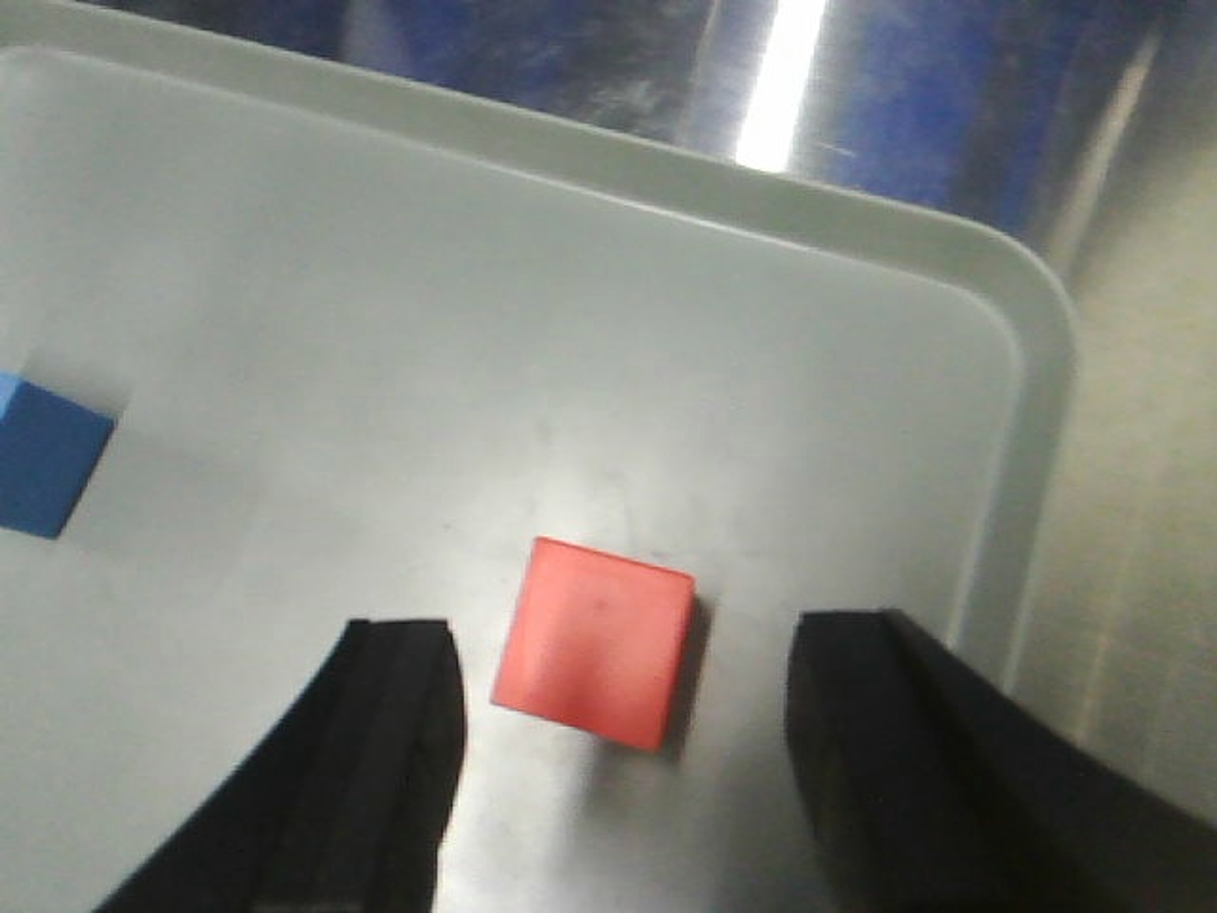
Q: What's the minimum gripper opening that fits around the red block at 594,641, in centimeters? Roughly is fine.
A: Something like 4 cm.
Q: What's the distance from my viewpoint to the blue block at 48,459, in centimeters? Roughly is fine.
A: Depth: 24 cm.
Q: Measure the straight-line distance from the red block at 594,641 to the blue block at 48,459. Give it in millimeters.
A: Estimated: 152 mm.
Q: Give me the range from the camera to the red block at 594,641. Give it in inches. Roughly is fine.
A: That's 8 in.
